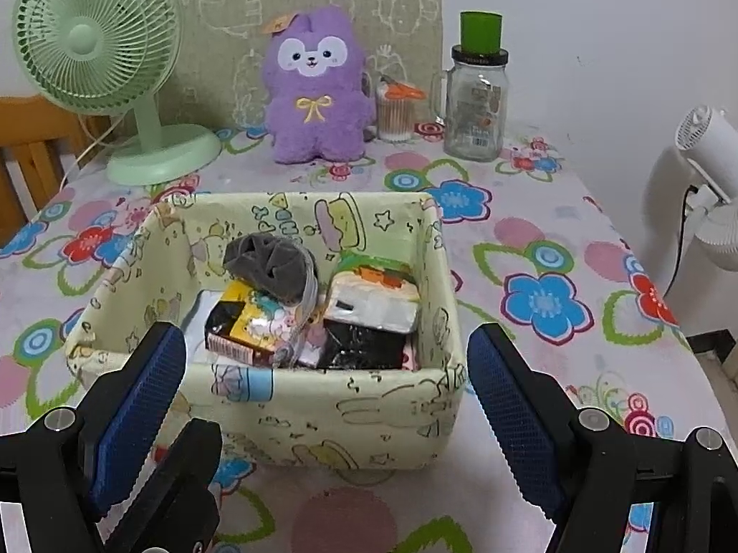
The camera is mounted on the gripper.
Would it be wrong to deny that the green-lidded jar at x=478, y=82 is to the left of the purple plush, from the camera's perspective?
no

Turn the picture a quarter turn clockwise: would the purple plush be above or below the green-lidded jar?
above

